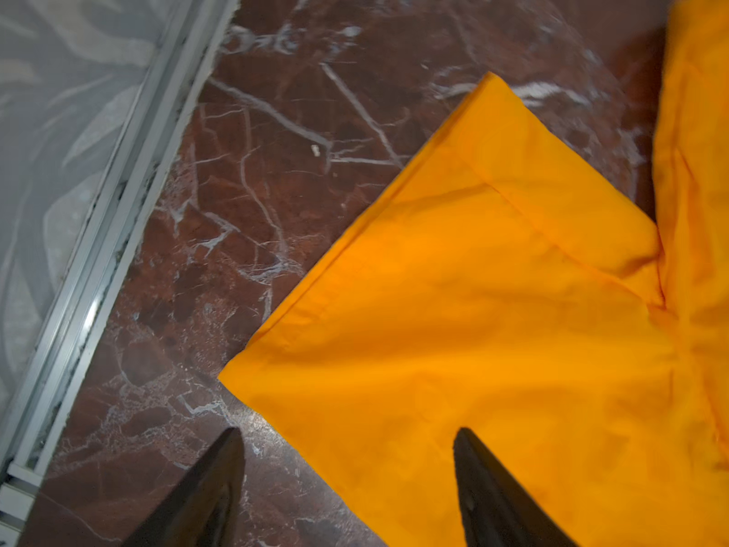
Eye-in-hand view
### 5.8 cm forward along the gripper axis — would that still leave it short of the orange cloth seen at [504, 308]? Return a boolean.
true

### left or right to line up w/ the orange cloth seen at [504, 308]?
right

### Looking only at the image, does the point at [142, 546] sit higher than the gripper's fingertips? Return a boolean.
false

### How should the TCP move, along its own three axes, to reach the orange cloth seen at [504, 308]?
12.1 cm to the right, then 4.3 cm down, then 13.9 cm forward

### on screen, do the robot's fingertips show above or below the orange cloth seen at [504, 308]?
below

